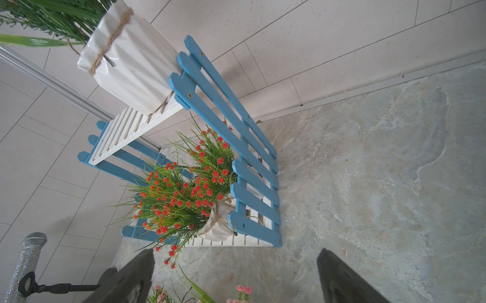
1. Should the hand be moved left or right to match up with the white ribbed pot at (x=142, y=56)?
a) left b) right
a) left
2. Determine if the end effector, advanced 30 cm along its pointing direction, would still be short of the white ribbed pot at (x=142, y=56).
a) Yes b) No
b) No
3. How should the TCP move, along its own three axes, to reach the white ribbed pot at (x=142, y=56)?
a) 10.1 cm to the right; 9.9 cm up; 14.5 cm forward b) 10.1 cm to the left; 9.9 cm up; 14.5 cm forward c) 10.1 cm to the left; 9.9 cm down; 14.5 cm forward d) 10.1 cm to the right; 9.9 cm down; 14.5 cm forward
b) 10.1 cm to the left; 9.9 cm up; 14.5 cm forward
